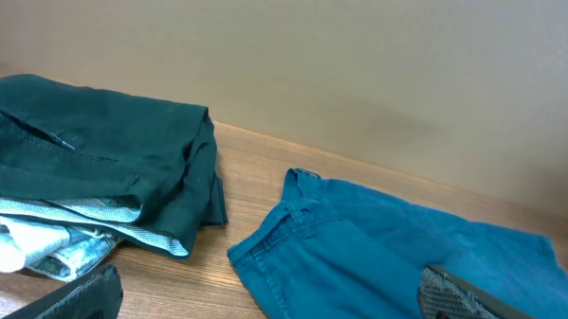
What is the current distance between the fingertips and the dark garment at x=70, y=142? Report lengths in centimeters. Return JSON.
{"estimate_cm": 29.9}

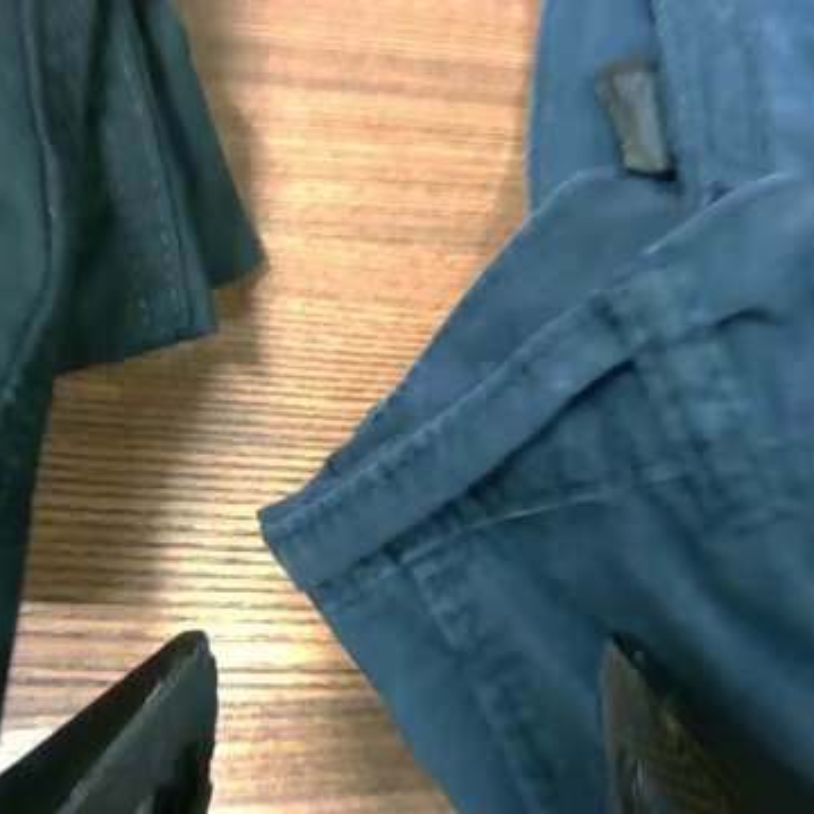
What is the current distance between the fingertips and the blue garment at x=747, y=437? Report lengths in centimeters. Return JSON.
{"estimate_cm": 5.6}

